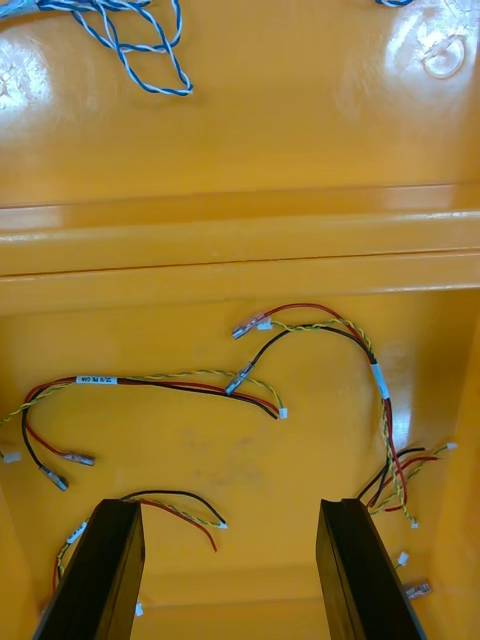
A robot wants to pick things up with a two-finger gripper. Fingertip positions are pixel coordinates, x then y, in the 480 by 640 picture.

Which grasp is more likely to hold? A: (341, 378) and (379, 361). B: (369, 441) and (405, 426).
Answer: B

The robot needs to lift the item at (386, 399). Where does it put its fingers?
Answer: [[353, 437], [420, 416]]

